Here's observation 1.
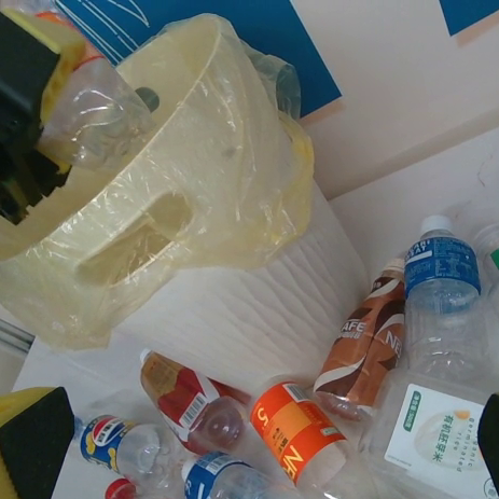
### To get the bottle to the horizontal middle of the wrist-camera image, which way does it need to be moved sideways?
left

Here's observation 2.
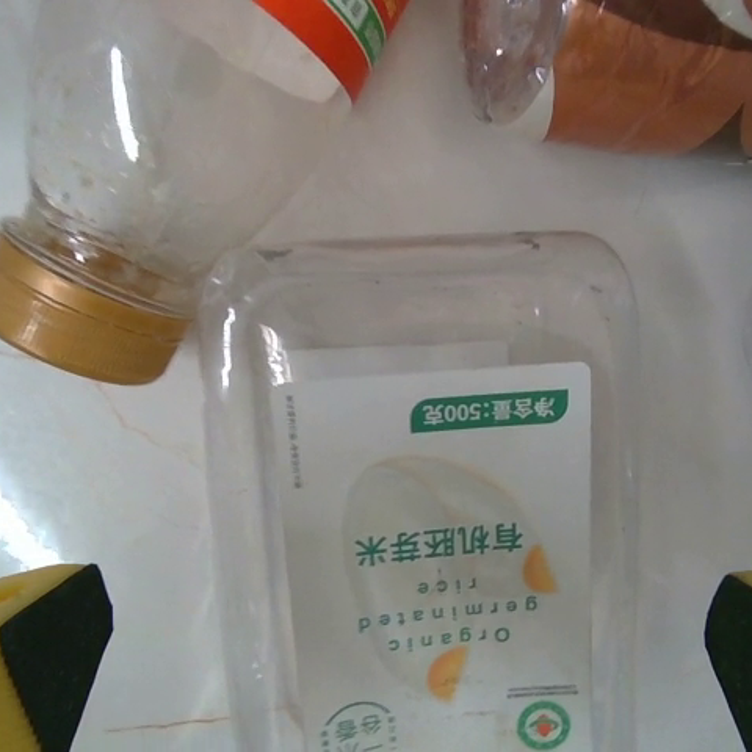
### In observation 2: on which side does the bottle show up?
left

